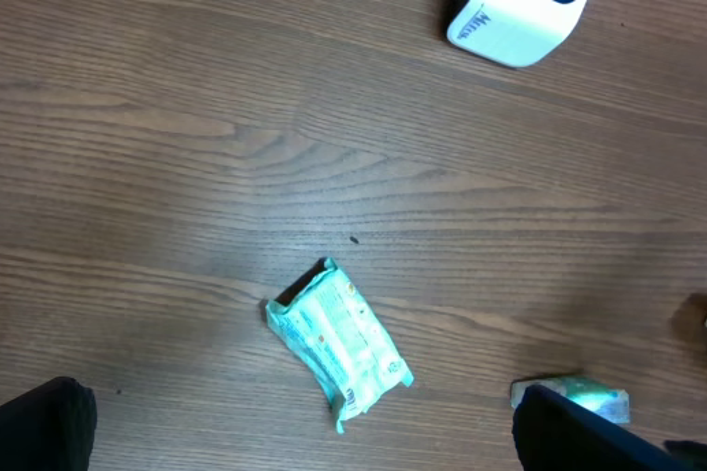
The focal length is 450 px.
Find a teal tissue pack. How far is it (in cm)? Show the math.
Position in the image: (322, 319)
Edge pixels: (305, 363), (375, 316)
Size in pixels = sqrt((375 - 305)^2 + (363 - 316)^2) = 84 px
Real size: about 6.6 cm
Depth = focal length * real size / size in pixels = 450 * 6.6 / 84 = 35.4 cm
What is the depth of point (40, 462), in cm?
8.0
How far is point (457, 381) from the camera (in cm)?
39.1
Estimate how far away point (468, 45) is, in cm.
38.5
